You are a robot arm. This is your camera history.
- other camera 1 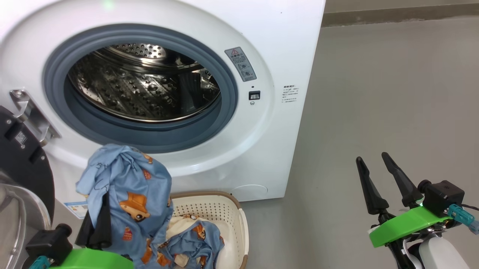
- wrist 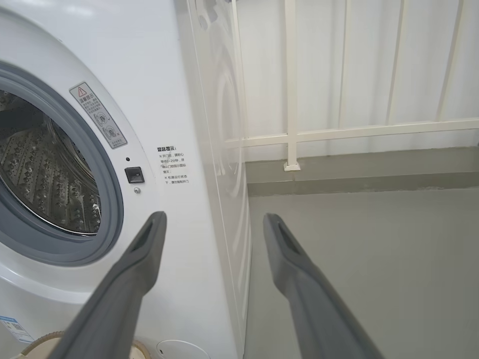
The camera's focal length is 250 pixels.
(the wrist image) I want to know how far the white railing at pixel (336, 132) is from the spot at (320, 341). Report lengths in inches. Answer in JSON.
{"result_in": 42.6}
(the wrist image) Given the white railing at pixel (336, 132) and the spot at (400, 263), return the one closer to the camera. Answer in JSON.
{"result": "spot at (400, 263)"}
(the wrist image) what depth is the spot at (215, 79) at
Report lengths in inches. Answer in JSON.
{"result_in": 13.8}
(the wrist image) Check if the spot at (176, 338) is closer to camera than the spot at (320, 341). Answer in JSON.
{"result": false}
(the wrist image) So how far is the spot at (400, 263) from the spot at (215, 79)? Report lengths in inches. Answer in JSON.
{"result_in": 27.5}
